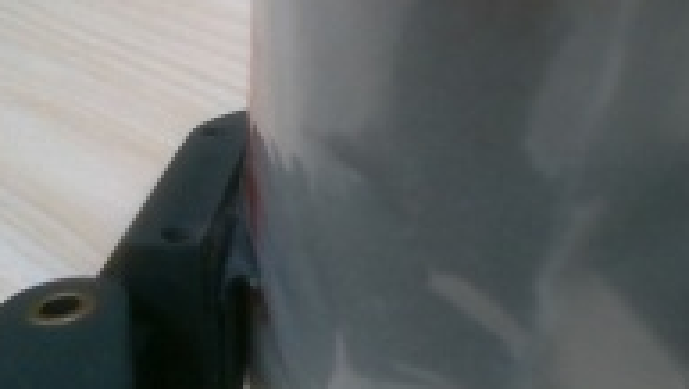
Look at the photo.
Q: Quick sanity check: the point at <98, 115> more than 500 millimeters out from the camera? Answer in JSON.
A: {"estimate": false}
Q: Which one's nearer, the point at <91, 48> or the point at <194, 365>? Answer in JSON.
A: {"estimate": "point at <194, 365>"}
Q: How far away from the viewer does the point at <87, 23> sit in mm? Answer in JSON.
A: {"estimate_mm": 277}
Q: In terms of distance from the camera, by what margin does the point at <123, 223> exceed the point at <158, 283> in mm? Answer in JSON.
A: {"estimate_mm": 130}
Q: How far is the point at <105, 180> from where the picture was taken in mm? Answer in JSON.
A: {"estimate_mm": 216}
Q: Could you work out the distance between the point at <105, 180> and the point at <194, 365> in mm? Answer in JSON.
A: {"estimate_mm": 151}
